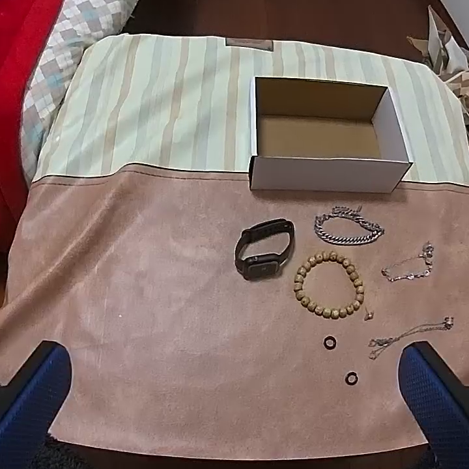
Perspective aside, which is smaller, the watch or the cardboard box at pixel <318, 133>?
The watch
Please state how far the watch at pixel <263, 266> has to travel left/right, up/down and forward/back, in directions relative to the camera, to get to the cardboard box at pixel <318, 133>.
8.0 centimeters right, 16.2 centimeters up and 9.5 centimeters forward
